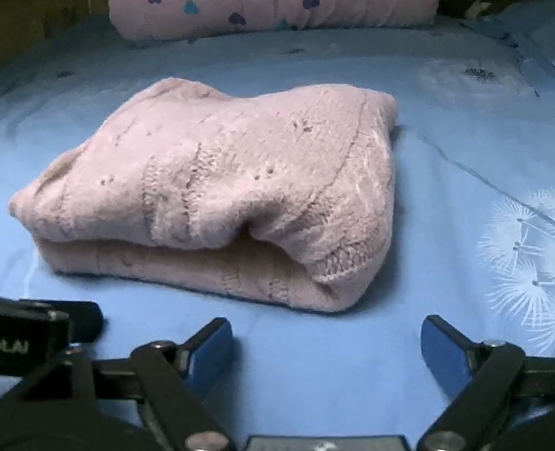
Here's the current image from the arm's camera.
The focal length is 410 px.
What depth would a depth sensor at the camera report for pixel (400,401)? 0.125m
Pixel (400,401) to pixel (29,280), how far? 0.224m
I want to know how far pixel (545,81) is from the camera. 0.417m
